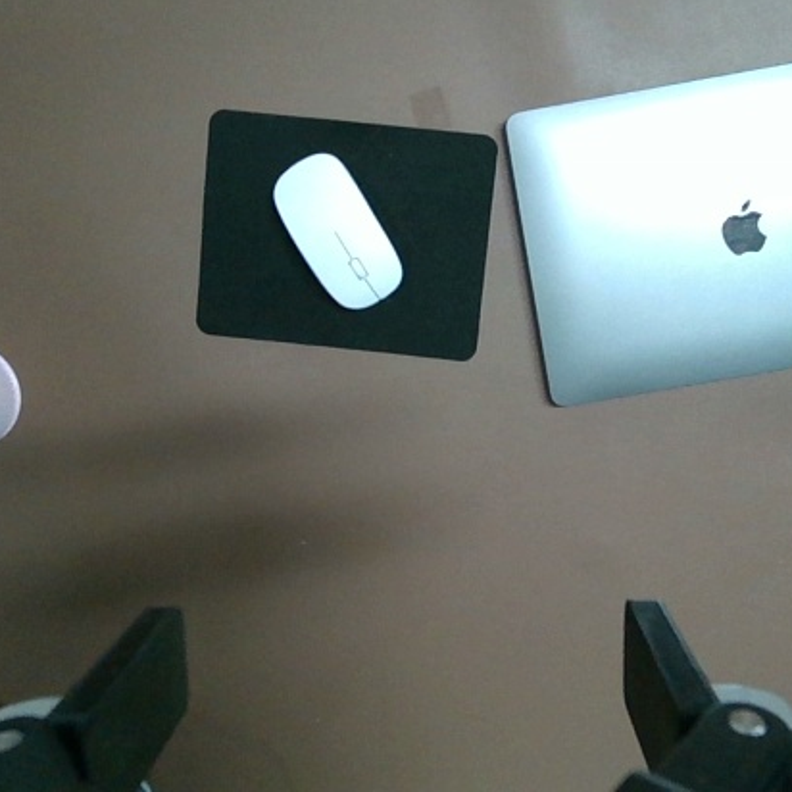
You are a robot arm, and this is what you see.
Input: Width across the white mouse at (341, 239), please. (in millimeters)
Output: ~56 mm
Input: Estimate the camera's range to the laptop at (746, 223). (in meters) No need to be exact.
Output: ~0.52 m
